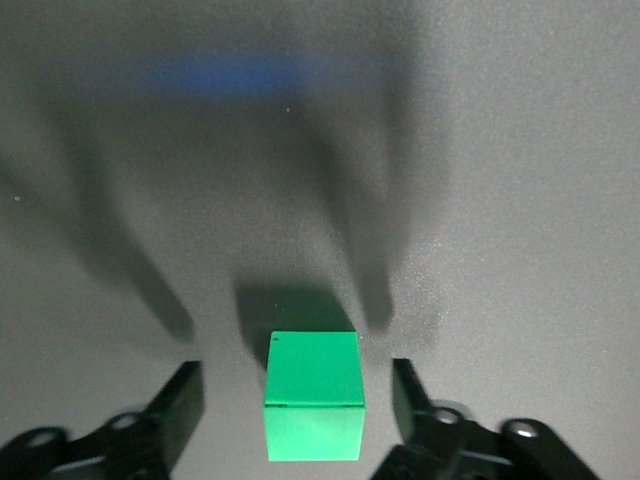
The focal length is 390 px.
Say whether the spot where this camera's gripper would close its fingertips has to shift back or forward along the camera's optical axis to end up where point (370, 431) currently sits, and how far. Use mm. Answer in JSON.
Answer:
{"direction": "forward", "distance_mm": 26}

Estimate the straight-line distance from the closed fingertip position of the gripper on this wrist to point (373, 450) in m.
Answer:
0.068

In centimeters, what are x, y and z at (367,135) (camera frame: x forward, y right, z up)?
(10.9, 1.2, 3.1)

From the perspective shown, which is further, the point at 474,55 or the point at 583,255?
the point at 583,255

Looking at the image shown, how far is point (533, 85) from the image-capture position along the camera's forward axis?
102mm

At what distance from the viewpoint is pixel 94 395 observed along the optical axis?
169 mm

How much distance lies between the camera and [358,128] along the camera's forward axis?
0.108 meters

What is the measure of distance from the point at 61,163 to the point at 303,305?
8.9cm

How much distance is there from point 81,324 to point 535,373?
0.188 meters

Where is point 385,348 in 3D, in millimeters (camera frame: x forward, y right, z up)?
(157, 25, -42)

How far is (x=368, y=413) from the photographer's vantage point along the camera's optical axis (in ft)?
0.597

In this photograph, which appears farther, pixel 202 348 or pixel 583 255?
pixel 202 348

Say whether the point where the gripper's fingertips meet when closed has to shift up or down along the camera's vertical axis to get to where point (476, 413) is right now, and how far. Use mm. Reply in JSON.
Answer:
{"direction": "down", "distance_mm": 19}

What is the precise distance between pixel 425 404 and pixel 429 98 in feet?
0.294

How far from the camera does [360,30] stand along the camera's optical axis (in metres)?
0.094

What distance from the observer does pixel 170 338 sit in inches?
5.93

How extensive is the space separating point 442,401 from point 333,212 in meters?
0.112

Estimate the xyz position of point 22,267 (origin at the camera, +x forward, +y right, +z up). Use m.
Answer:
(0.130, -0.102, -0.008)

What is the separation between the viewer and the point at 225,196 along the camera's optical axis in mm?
118

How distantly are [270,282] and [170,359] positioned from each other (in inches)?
2.29

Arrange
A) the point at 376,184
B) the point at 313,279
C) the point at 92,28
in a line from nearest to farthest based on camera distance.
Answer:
the point at 92,28
the point at 376,184
the point at 313,279

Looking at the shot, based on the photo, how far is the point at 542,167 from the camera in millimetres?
115

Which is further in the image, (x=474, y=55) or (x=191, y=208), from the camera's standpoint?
(x=191, y=208)

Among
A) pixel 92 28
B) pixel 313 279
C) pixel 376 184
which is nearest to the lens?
pixel 92 28

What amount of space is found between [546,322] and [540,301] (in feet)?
0.041

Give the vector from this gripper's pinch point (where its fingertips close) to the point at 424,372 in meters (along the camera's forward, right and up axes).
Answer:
(0.003, 0.054, 0.007)

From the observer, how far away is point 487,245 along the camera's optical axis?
130 millimetres
